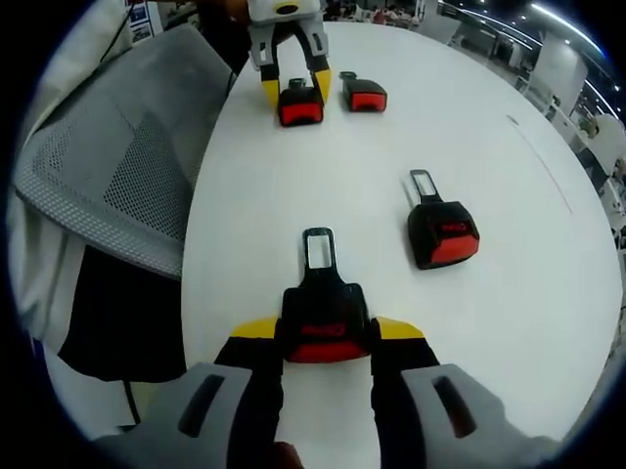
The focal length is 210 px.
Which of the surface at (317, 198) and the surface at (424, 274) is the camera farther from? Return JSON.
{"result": "surface at (317, 198)"}
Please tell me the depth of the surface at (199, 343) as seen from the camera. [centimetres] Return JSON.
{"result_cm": 11.7}
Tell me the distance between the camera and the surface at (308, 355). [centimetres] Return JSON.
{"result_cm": 10.1}
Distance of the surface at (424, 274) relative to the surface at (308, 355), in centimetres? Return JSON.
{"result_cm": 10.1}
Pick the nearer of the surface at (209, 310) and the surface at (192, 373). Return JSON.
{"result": "surface at (192, 373)"}
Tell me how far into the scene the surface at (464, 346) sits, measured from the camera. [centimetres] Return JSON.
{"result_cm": 11.2}
